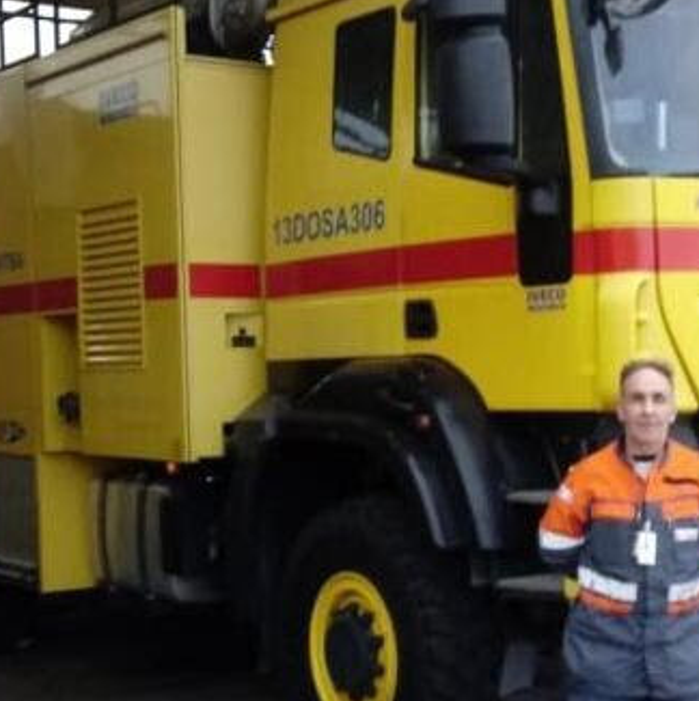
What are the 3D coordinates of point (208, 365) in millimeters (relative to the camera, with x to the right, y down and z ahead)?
(-557, 58, 6889)

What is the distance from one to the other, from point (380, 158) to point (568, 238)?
1044mm

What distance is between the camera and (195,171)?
22.5 feet

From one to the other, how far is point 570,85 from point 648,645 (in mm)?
1800

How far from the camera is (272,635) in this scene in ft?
21.5

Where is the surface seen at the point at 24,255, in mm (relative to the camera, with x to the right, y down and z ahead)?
(-1526, -450, 8237)

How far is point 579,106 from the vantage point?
5409mm

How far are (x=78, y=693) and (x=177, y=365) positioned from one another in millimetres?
2009

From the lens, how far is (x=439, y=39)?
220 inches

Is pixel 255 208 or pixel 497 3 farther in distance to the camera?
pixel 255 208

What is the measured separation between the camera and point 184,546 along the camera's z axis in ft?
23.4

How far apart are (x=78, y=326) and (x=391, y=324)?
2.05 meters

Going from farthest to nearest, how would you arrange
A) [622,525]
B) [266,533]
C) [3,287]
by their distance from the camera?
[3,287], [266,533], [622,525]

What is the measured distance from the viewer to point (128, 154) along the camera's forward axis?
23.7 ft

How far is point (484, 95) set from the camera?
5335 millimetres

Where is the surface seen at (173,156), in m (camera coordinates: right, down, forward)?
(-0.69, -0.77, 6.84)

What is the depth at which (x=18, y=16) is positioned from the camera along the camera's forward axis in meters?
8.45

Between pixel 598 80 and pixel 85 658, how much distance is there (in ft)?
15.6

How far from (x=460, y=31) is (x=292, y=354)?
71.8 inches

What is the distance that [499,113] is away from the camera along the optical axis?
17.5 feet

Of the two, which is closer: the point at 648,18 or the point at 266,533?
the point at 648,18

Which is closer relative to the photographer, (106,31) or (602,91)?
(602,91)

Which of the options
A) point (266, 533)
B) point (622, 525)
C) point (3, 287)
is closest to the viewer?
point (622, 525)
